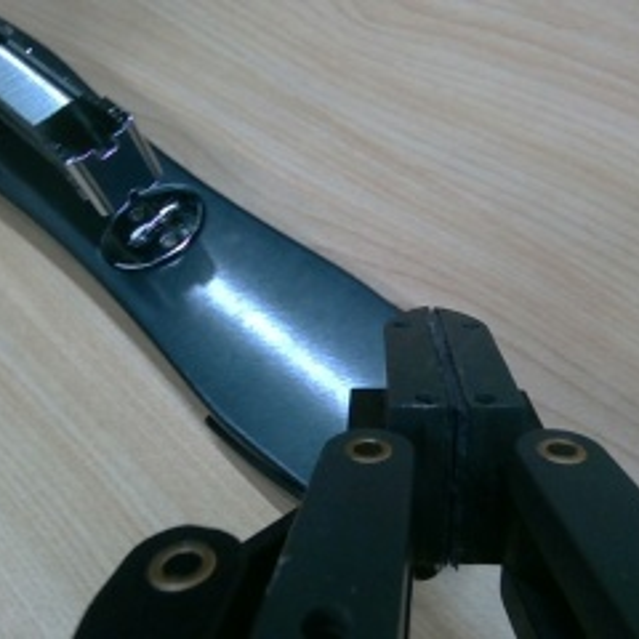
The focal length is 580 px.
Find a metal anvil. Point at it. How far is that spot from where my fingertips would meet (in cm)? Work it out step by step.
Where the fingertips would meet: pixel (428, 352), depth ≈ 11.2 cm
Metal anvil: pixel (150, 222), depth ≈ 15.5 cm
Ahead = object depth − fingertip depth = 15.5 − 11.2 = 4.3 cm
Right of the fingertips ≈ -7.1 cm
Down from the fingertips ≈ -3.2 cm
Distance = √(ahead² + right² + down²) = √(4.3² + (-7.1)² + (-3.2)²) = 8.9 cm
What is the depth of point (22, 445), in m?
0.14
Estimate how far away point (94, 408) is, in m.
0.15
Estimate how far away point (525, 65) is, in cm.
20.2
